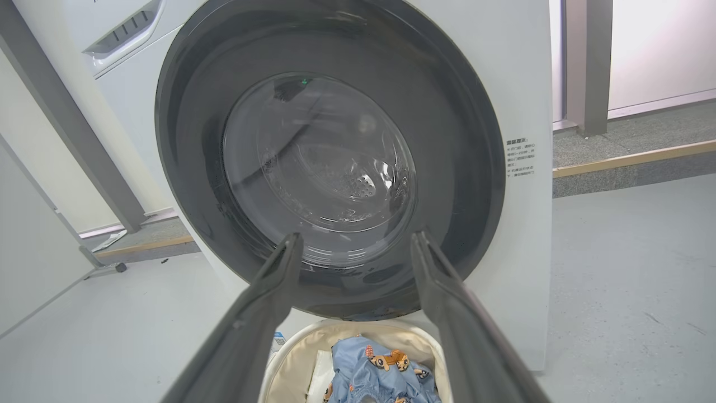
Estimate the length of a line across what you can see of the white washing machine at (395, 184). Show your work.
Physical size ≈ 59.5 cm
Endpoints: (159, 184), (551, 184)
Apparent size = 551 - 159 = 392 px
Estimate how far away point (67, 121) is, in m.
1.482
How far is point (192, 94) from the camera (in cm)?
37.1
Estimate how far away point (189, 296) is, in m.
1.192
